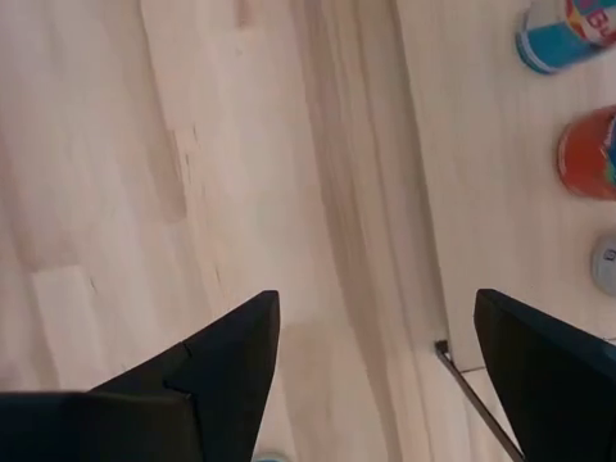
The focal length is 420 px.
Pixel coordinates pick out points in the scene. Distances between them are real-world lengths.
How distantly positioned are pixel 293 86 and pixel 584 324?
0.300m

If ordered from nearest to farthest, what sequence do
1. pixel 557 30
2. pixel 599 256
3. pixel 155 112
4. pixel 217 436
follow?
pixel 217 436
pixel 557 30
pixel 599 256
pixel 155 112

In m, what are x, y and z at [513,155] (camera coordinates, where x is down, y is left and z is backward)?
(-0.056, -0.154, -0.299)

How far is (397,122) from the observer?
1.114 ft

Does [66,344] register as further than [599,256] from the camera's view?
Yes

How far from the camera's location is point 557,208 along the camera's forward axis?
11.91 inches

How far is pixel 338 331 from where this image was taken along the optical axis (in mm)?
359

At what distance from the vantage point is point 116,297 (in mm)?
357

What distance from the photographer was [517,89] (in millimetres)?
293

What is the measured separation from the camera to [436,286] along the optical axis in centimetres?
35.4

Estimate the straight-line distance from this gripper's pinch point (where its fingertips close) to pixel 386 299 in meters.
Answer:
0.256

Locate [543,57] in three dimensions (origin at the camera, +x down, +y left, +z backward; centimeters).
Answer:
(-11.8, -16.0, -26.9)

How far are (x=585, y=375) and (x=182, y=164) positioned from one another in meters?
0.327

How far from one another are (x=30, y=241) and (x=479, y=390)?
0.400m

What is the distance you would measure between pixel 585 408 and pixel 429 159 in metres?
0.254

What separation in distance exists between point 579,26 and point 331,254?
23.1 cm

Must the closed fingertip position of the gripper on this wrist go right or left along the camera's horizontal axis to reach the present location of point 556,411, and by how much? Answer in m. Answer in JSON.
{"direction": "right", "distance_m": 0.024}

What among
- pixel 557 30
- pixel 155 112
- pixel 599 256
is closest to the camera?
pixel 557 30

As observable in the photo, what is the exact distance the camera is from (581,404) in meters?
0.063

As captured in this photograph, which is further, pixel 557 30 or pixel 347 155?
pixel 347 155

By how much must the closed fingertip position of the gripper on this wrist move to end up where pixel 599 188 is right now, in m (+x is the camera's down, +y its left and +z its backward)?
(-0.047, -0.171, -0.148)

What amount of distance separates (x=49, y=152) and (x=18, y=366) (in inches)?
7.04

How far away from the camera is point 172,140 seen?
0.343 meters

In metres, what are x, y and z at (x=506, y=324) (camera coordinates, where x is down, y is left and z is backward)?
(0.020, -0.043, -0.087)

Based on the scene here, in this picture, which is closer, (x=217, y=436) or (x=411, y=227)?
(x=217, y=436)

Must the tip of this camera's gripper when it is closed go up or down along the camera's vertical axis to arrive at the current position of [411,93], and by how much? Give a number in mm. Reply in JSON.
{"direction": "up", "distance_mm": 119}

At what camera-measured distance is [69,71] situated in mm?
339
